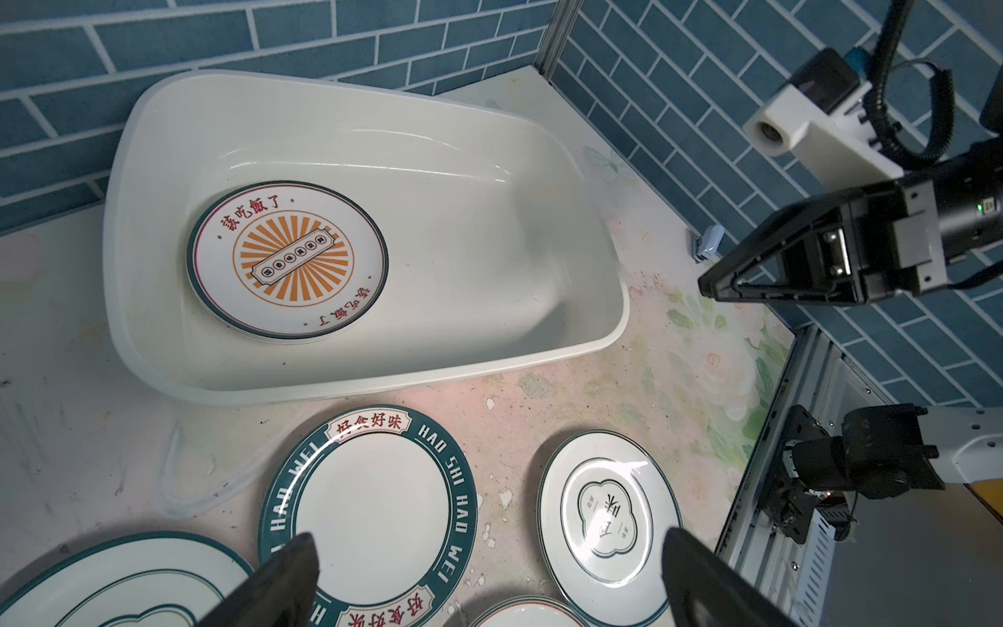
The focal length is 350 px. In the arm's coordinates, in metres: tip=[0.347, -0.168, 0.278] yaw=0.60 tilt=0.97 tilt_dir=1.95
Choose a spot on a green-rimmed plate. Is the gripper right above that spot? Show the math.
Green-rimmed plate: pixel (374, 484)
Going straight down, the gripper lands at: (393, 539)
Offset right in the image ≈ -0.023 m
Offset up in the image ≈ 0.042 m
Image right, in the arm's axes = (cos(yaw), sin(yaw)) = (cos(0.60), sin(0.60)) = (0.825, 0.565)
Image up, in the arm's axes = (-sin(yaw), cos(yaw)) = (-0.565, 0.825)
Move = offset right × image right + offset up × image up = -0.023 × (0.825, 0.565) + 0.042 × (-0.565, 0.825) = (-0.043, 0.022) m
Goal = tip + move = (0.347, -0.168) + (-0.043, 0.022) = (0.304, -0.146) m
Length of the move = √((-0.043)² + 0.022²) = 0.048 m
Lined up (within 0.02 m)? 0.048 ≥ 0.02, so no
